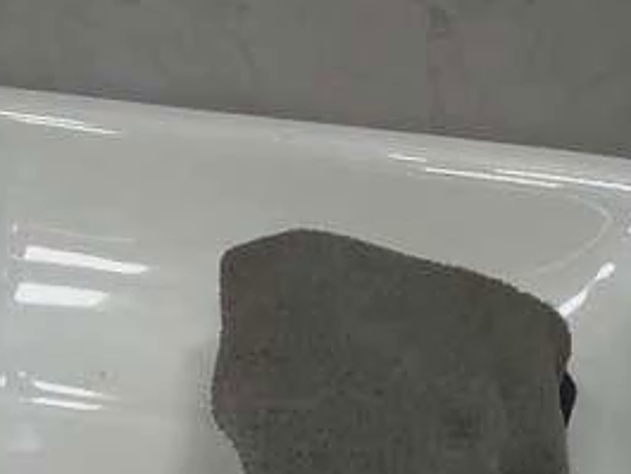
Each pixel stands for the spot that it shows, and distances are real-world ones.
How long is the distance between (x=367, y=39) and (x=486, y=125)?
0.050 m

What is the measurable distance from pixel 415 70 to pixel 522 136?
0.144 ft

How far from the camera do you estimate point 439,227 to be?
0.294m

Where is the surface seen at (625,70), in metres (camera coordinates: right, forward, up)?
(0.102, 0.305, 0.055)

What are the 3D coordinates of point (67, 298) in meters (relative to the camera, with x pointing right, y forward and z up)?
(-0.078, 0.293, -0.020)

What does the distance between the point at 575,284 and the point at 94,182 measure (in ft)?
0.508

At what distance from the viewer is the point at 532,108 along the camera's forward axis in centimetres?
31.2

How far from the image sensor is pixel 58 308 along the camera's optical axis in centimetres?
29.2

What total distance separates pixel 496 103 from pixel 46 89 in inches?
5.91

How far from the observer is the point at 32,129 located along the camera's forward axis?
29.8cm

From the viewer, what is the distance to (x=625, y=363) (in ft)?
0.846

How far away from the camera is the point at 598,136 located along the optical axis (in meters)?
0.315

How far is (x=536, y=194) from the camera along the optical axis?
29.8 centimetres

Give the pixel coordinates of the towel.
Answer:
(386,403)

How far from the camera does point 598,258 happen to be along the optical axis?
28.7cm
